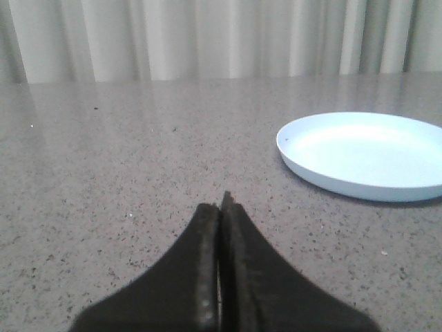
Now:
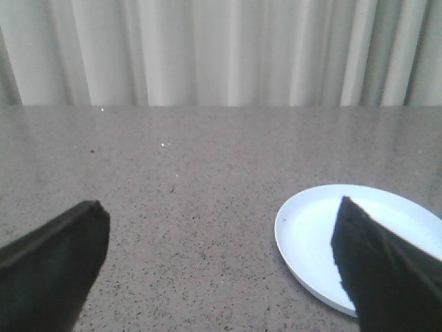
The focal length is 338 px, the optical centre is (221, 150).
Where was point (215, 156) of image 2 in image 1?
[217, 108]
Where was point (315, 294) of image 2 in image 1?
[318, 182]
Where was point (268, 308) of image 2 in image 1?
[271, 197]
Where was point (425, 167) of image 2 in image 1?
[426, 108]
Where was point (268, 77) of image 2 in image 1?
[268, 49]
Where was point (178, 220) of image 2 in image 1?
[180, 147]
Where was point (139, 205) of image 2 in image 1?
[141, 139]
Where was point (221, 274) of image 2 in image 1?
[224, 178]
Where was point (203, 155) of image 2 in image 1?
[205, 108]
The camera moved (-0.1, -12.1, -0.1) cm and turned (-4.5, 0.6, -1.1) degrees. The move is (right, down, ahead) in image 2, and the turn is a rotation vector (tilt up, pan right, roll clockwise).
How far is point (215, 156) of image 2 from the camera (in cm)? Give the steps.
Match in image 1: (217, 108)
Lens distortion: small
With the camera's turn undone = (217, 108) rotated by (4.5, -0.6, 1.1) degrees = (214, 81)
Disparity in y = 81 - 156 = -75 px
Pixels from centre = 81 - 150 = -69 px
Depth = (focal length * move down - pixels from centre * move ahead) / disparity = (338 * (-12.1) - (-69) * (-0.1)) / (-75) = (-4089.8 - 6.9) / (-75) = -4096.7 / (-75) = 54.6 cm
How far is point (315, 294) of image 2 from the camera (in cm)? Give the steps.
Match in image 1: (318, 182)
Lens distortion: small
With the camera's turn undone = (318, 182) rotated by (4.5, -0.6, 1.1) degrees = (313, 157)
Disparity in y = 157 - 294 = -137 px
Pixels from centre = 157 - 150 = 7 px
Depth = (focal length * move down - pixels from centre * move ahead) / disparity = (338 * (-12.1) - 7 * (-0.1)) / (-137) = (-4089.8 - (-0.7)) / (-137) = -4089.1 / (-137) = 29.8 cm
